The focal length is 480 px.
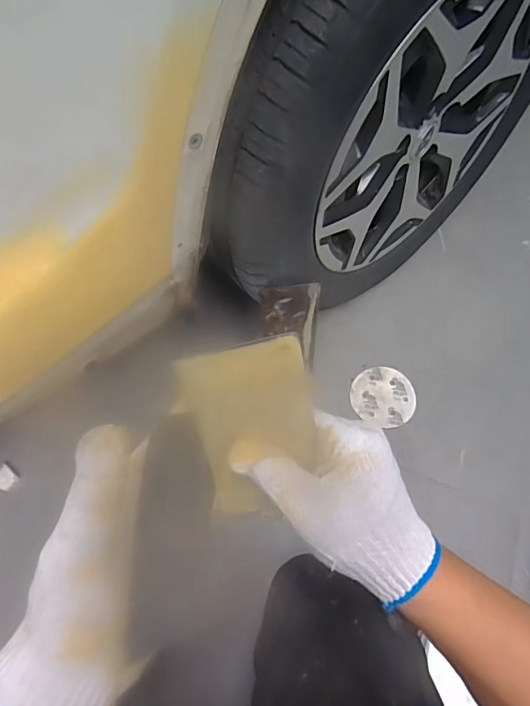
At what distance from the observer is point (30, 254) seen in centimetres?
35.6

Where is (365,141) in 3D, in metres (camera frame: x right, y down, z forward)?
(0.128, -0.270, 0.610)

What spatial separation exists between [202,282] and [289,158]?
398 mm

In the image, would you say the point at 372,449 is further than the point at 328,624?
No

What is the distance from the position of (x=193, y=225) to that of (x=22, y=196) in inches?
7.40

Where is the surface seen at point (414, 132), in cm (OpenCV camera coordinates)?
(22.3, -32.9, 71.3)

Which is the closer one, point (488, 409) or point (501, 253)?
point (488, 409)

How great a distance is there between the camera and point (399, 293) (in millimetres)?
1012

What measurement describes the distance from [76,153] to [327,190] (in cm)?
36.2

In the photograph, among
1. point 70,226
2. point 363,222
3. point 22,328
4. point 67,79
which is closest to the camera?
point 67,79

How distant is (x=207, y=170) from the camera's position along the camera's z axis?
44.2 centimetres

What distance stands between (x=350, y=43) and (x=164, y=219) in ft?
0.81

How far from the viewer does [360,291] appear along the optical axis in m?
0.96

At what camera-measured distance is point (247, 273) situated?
0.65 meters

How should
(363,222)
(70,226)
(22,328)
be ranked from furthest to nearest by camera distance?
(363,222), (22,328), (70,226)

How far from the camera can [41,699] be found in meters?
0.23

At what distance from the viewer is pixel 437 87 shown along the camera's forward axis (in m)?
0.65

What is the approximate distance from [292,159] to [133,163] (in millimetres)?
226

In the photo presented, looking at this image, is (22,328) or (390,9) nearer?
(22,328)

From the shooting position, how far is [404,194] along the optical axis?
82.7 centimetres

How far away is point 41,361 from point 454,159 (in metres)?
0.79

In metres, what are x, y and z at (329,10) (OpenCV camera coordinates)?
(0.060, -0.319, 0.444)

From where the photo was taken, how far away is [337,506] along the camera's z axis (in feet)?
0.92
